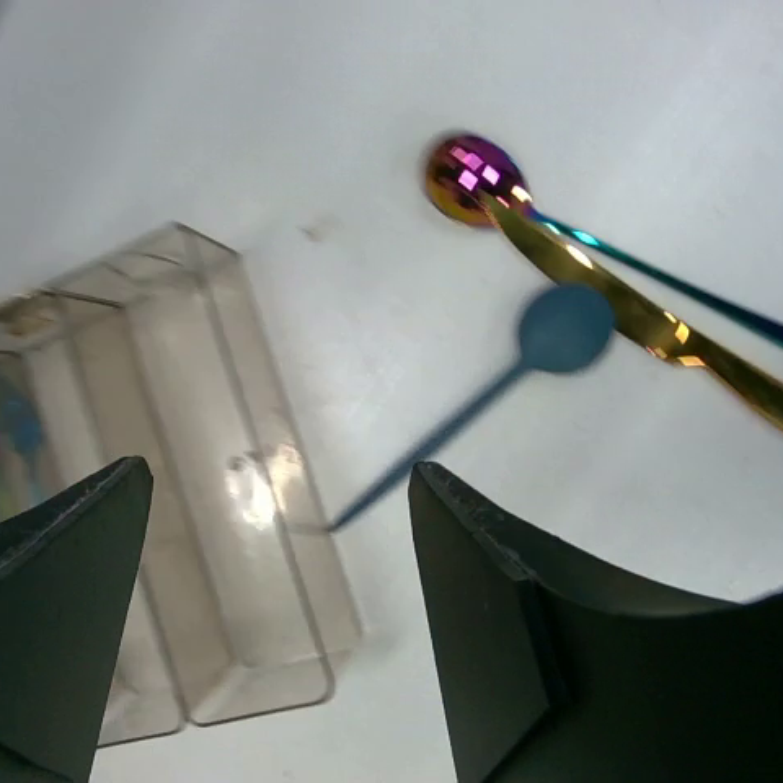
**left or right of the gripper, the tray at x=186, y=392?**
left

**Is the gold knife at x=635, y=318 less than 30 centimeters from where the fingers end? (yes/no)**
yes

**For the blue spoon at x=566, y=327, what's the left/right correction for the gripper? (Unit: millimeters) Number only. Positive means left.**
-130

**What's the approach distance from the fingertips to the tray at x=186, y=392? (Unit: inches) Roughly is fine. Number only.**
6

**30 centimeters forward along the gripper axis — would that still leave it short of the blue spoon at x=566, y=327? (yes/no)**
no

